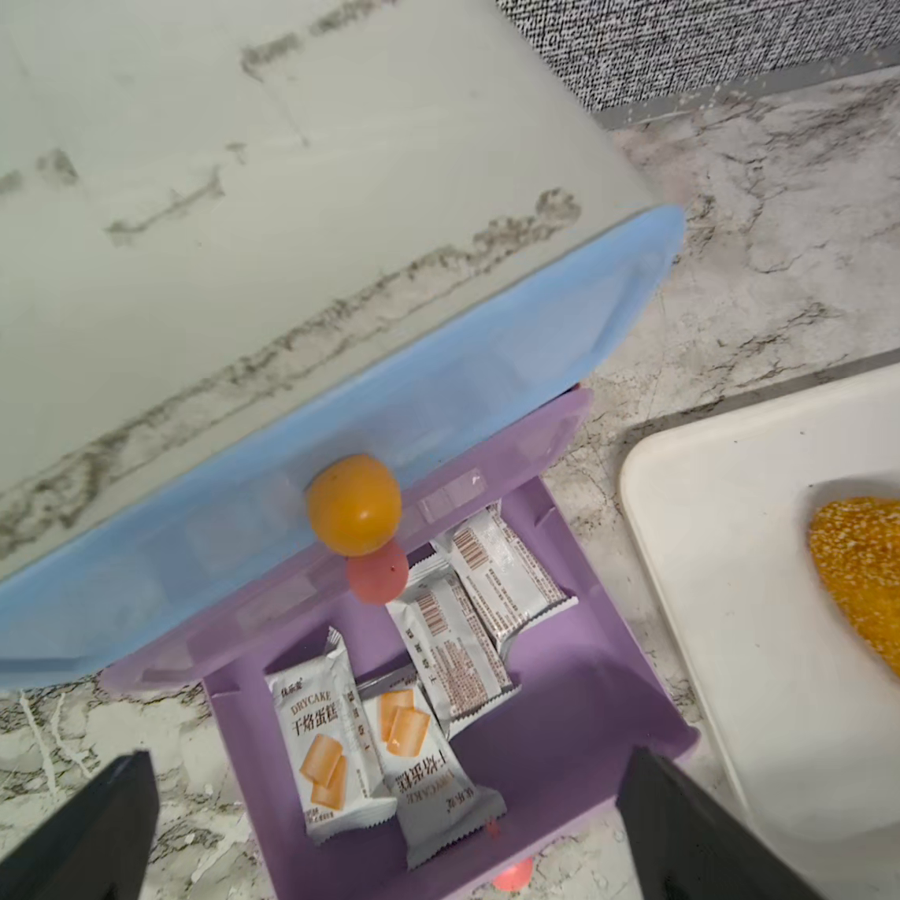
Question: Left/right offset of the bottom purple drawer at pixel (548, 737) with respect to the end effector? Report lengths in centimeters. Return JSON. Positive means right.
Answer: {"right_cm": 9.0}

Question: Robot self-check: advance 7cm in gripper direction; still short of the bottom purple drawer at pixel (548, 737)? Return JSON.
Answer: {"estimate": true}

